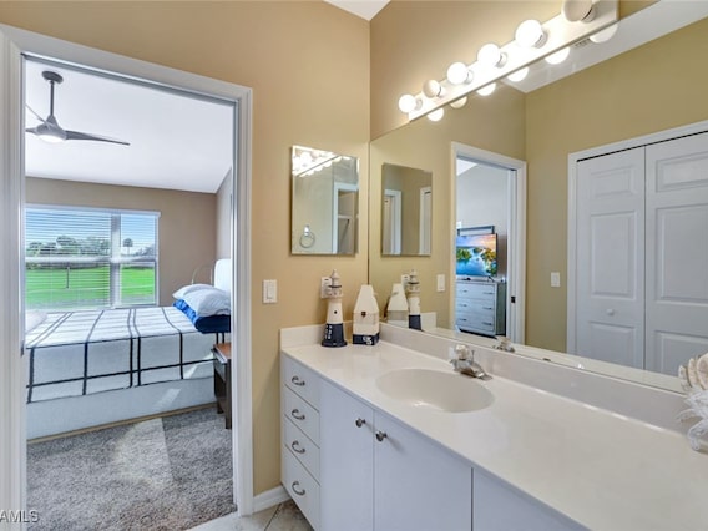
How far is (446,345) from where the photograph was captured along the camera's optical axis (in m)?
1.54

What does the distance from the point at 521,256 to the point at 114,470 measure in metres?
2.50

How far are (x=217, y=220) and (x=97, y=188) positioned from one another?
1656 mm

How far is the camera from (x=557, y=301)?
1.26 m

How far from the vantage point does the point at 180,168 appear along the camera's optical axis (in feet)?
14.9

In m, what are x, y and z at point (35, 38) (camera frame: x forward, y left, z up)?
(1.24, 1.15, 0.82)

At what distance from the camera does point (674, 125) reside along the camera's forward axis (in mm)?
951

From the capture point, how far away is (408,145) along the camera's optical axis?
6.17ft

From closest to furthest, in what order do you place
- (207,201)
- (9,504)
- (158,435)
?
(9,504)
(158,435)
(207,201)

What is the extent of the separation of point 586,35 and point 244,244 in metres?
1.51

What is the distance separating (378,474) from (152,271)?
17.6ft

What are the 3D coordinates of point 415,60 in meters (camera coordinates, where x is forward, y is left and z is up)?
(1.76, -0.31, 1.05)

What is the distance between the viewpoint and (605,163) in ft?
3.63

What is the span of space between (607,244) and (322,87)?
154 centimetres

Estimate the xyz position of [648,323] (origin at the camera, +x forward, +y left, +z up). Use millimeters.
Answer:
(1024, -871, -171)

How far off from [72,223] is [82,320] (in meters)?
2.34

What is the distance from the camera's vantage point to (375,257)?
2.03 metres

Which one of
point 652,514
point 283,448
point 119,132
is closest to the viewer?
point 652,514

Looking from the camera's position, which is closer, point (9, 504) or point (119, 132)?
point (9, 504)

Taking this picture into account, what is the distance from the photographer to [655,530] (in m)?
0.57

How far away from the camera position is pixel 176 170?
459cm

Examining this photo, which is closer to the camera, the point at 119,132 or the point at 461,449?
the point at 461,449

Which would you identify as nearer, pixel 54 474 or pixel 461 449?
pixel 461 449
